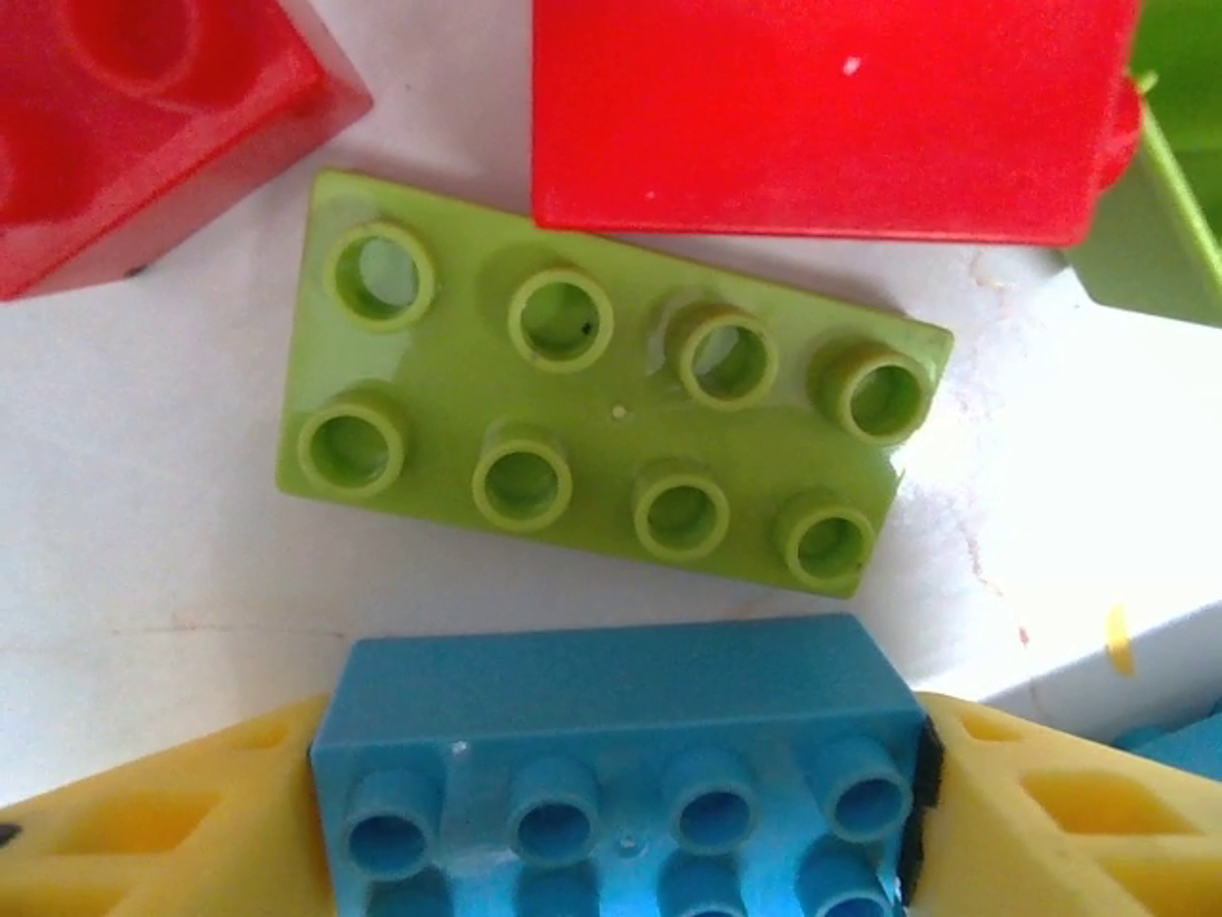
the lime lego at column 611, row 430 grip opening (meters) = 0.03
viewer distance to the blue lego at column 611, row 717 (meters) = 0.08
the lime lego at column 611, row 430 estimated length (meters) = 0.06
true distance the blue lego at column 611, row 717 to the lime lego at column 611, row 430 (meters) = 0.03
